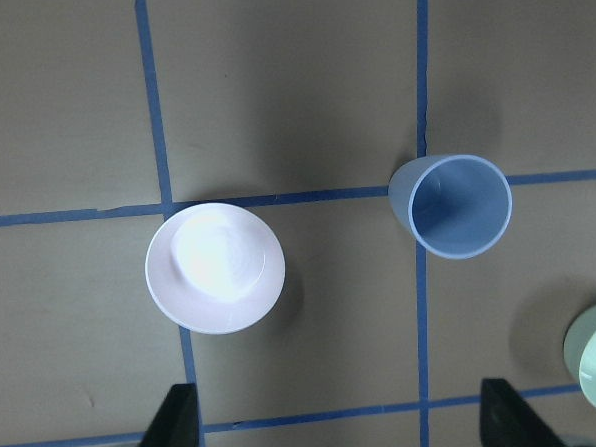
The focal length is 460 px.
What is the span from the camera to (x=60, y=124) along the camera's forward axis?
40.8cm

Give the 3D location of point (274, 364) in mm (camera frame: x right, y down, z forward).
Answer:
(-24, 143, 471)

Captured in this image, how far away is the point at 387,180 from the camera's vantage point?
1.442 feet

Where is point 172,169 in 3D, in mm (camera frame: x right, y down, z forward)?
(-114, -49, 423)

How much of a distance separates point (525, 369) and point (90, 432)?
0.459m

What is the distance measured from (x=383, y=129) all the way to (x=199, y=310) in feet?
0.782

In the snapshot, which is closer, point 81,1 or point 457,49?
point 81,1

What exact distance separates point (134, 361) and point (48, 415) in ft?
0.347

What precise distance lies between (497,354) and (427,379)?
0.078 meters

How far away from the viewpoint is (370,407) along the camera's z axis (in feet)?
1.606

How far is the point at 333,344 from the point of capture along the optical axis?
47.1 centimetres

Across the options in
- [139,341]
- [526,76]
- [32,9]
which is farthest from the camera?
[139,341]

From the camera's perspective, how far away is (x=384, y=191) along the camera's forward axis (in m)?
0.442

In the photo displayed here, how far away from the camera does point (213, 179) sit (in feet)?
1.402

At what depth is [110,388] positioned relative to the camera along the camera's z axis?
1.525 feet

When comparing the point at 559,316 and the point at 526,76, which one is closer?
the point at 526,76

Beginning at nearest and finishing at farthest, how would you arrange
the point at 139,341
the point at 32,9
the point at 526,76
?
1. the point at 32,9
2. the point at 526,76
3. the point at 139,341

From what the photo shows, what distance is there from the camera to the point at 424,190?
1.455 ft

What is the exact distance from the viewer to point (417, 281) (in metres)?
0.463

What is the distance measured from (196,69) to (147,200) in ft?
0.413

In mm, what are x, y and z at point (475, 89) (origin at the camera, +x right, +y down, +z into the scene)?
(163, -123, 427)

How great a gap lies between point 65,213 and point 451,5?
1.292 ft

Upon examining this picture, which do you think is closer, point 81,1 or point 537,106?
point 81,1
